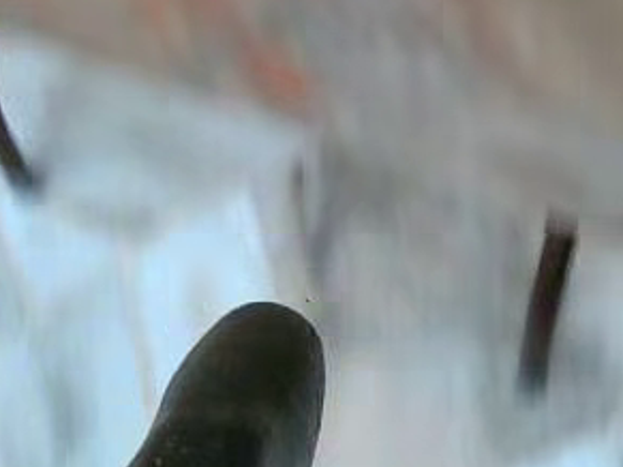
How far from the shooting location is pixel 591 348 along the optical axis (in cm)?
64.7

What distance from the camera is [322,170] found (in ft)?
2.49

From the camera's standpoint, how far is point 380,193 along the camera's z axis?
2.416 feet

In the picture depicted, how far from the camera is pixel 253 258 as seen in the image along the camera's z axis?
29.63 inches

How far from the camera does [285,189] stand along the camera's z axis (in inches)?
30.10

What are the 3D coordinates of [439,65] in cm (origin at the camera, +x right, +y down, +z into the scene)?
(5.1, -6.5, 34.2)

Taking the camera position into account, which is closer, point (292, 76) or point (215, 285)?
point (292, 76)

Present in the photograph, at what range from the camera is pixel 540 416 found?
25.27 inches

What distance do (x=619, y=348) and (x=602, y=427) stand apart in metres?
0.06

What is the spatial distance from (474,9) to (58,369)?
57.8 cm

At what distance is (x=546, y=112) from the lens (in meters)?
0.33

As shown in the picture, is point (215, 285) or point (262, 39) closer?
point (262, 39)

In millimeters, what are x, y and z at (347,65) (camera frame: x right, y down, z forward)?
(17, -71, 380)

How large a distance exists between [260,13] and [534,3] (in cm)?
13.6

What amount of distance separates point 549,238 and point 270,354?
0.47 m

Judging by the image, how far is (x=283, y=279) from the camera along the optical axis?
73.7cm

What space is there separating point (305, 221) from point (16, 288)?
10.50 inches

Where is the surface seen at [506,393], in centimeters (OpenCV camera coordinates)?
(15.3, 12.5, 65.4)

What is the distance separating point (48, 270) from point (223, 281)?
6.48 inches

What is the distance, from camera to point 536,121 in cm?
34.6
